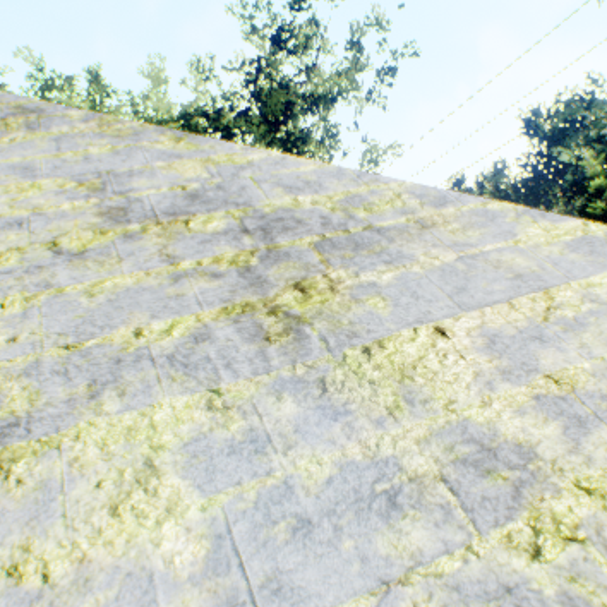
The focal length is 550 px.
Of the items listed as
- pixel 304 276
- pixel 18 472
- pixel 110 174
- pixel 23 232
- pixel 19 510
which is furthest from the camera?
pixel 110 174

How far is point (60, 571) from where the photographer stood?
3.80 feet

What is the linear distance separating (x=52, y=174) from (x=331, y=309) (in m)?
1.77

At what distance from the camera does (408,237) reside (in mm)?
2273

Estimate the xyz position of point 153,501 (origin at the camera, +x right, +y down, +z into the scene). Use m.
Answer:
(-0.34, 0.46, 1.28)

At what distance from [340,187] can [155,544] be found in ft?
6.27

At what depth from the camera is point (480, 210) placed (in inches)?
97.2

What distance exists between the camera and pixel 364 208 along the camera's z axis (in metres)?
2.50

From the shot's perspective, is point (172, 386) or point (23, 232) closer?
point (172, 386)

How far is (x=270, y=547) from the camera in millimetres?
1169

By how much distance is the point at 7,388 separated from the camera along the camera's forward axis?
1620 mm

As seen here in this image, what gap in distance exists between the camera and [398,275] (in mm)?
2038

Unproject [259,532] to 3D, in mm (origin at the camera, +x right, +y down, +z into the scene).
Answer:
(-92, 507, 1201)

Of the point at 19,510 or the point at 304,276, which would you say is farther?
the point at 304,276

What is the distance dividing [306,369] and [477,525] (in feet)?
2.18

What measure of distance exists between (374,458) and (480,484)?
266 millimetres

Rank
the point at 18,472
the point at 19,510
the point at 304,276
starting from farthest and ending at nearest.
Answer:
1. the point at 304,276
2. the point at 18,472
3. the point at 19,510

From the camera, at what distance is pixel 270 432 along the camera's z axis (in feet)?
4.71

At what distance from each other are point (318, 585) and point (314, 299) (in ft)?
3.35

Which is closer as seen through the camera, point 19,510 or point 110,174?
point 19,510

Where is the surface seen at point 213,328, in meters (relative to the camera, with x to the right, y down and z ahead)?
(-0.28, 0.08, 1.81)

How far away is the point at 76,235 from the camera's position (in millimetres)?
2347

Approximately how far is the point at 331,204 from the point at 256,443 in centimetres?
141
